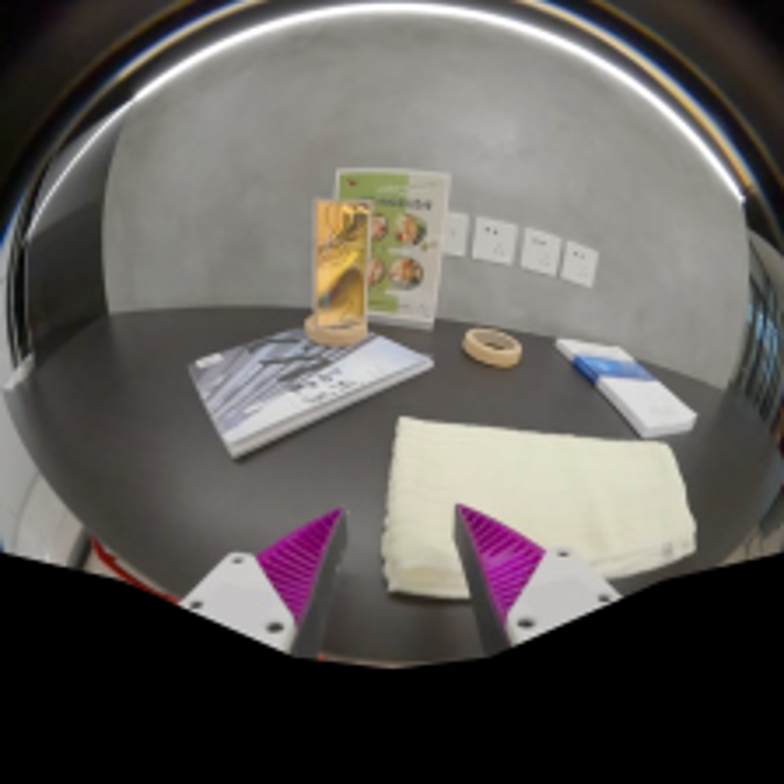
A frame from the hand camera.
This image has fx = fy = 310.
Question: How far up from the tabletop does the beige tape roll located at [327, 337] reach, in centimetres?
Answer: About 3.8 cm.

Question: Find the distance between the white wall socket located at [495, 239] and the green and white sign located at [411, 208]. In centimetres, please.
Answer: About 18.3 cm.

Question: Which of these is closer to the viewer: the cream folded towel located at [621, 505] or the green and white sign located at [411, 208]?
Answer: The cream folded towel.

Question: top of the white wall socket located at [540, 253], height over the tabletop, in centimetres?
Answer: About 22.8 cm.

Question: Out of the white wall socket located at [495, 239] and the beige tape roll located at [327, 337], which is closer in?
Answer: The beige tape roll.

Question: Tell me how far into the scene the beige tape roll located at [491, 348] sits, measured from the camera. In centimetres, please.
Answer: About 52.5 cm.

